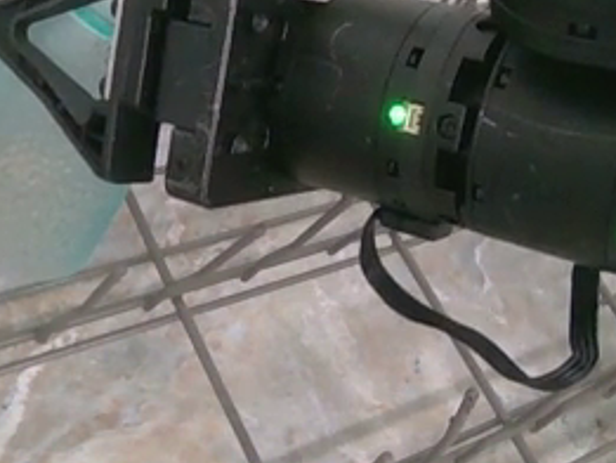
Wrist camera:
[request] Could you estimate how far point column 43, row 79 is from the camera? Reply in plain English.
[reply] Estimated at 0.263 meters.
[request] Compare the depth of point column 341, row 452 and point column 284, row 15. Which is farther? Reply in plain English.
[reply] Point column 341, row 452 is the more distant one.
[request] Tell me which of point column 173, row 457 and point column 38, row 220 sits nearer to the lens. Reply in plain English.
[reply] That's point column 38, row 220.
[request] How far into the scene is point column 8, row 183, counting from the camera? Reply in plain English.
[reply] About 0.297 meters.
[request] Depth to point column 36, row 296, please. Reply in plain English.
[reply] Point column 36, row 296 sits about 0.387 meters away.
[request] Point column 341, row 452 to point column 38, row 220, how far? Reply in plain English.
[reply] Around 0.168 meters.
